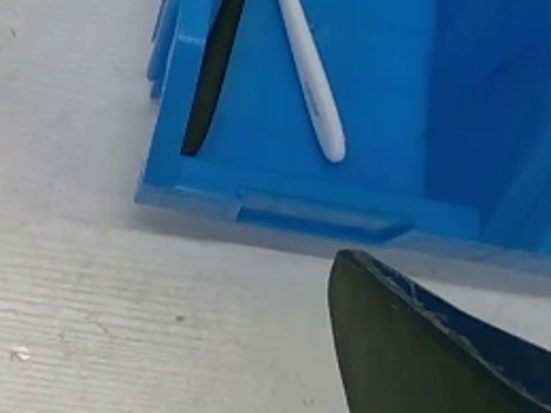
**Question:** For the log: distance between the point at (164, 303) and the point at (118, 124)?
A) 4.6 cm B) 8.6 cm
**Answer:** B

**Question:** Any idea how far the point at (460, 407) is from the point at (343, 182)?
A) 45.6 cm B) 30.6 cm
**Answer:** B

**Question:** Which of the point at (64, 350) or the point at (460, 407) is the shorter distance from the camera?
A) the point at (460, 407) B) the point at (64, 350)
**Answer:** A

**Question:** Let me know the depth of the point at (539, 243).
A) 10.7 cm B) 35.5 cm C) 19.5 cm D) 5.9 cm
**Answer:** B

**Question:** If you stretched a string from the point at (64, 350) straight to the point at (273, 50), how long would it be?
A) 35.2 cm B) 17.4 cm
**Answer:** B

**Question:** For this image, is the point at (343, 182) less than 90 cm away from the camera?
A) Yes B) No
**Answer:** A

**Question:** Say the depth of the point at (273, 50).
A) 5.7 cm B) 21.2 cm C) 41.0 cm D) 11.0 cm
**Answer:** C

